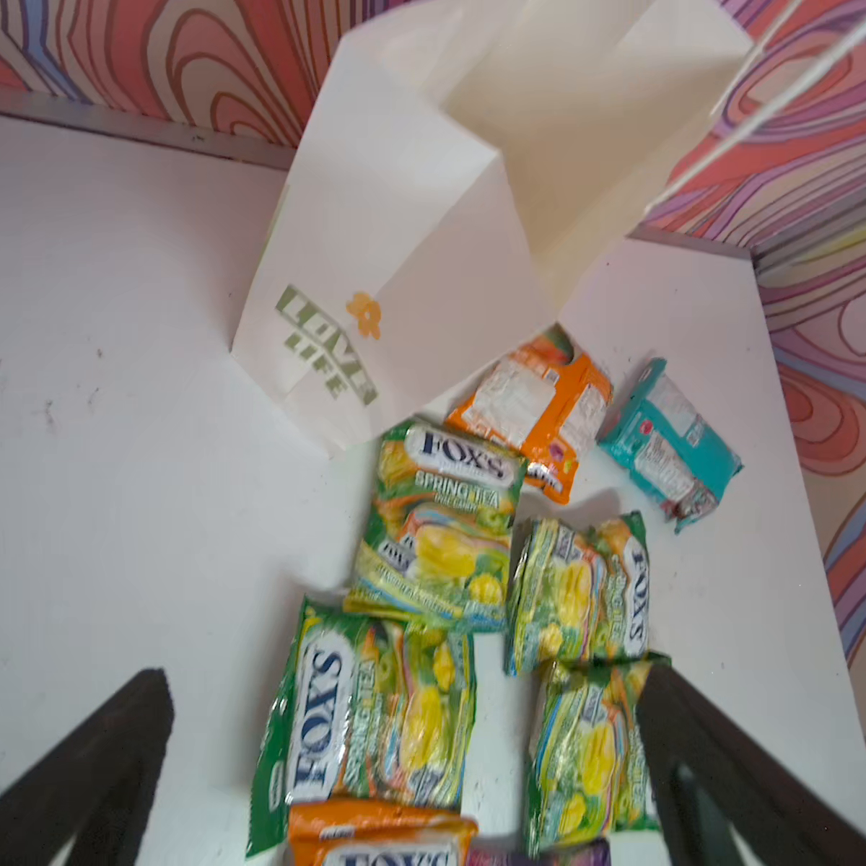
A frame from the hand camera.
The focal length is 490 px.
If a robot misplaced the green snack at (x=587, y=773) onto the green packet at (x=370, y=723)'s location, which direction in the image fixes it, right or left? right
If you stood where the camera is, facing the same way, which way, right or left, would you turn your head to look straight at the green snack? right
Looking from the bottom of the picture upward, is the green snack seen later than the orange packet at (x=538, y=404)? no
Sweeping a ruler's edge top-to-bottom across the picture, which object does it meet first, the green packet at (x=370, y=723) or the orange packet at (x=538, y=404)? the orange packet
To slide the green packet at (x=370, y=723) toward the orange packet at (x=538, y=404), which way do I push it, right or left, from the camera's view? right
